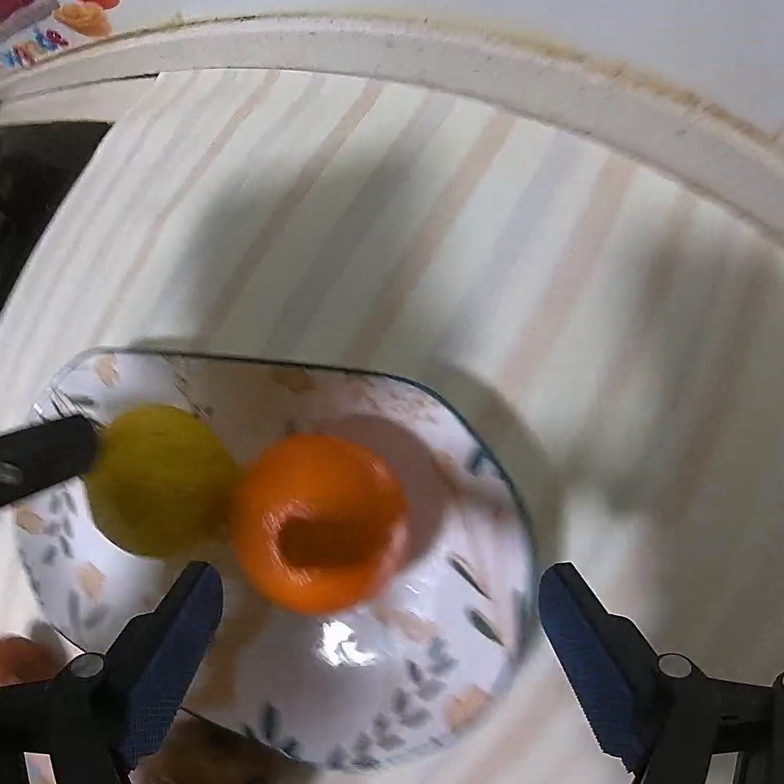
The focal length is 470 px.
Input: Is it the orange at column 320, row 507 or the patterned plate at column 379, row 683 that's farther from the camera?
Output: the patterned plate
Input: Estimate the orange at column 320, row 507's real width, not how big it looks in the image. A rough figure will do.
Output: ~0.06 m
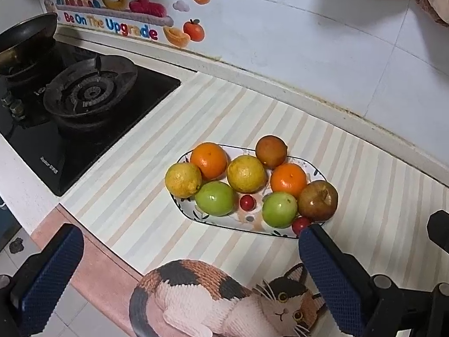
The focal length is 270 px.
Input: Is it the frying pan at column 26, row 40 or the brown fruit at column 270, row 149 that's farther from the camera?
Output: the frying pan
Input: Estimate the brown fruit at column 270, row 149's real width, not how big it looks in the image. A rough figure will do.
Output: ~0.06 m
